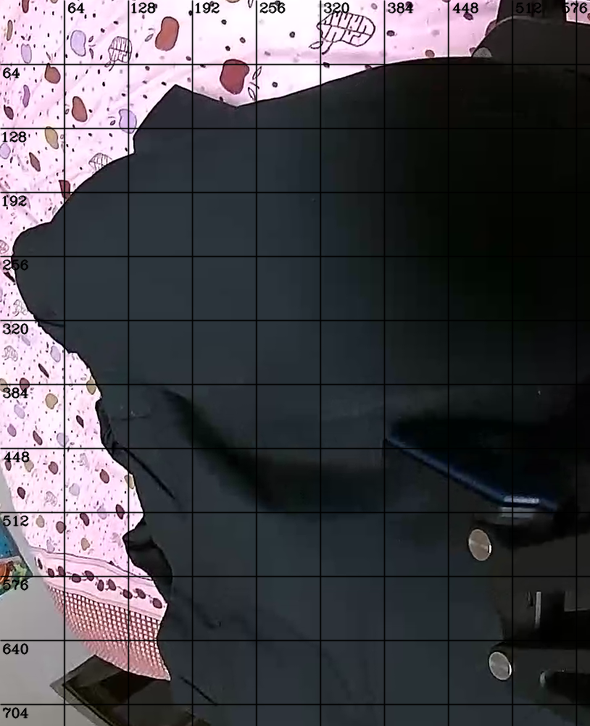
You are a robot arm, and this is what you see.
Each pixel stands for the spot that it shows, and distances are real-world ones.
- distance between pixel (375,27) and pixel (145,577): 55.4 cm
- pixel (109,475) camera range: 45.6 cm
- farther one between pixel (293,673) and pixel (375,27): Pixel (293,673)
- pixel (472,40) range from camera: 11.1 cm
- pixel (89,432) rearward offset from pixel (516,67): 39.0 cm
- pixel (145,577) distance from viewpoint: 47.1 cm
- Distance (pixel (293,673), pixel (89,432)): 37.0 cm
